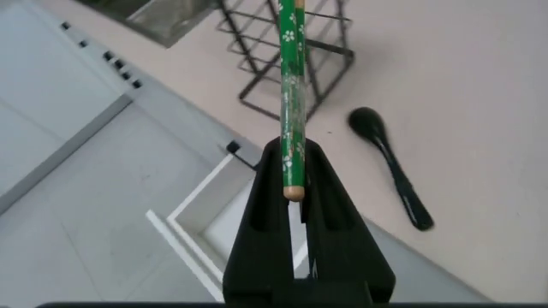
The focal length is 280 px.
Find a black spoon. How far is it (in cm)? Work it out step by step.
Location: (366, 123)
Edges: (357, 109), (432, 226)
Apparent size = √((432 − 357)² + (226 − 109)²) = 139 px
Actual size ≈ 15.3 cm
Distance = focal length × actual size / apparent size = 280 × 15.3 / 139 = 30.8 cm
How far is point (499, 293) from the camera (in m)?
0.234
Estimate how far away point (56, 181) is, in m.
1.580
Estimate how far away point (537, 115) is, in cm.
31.1
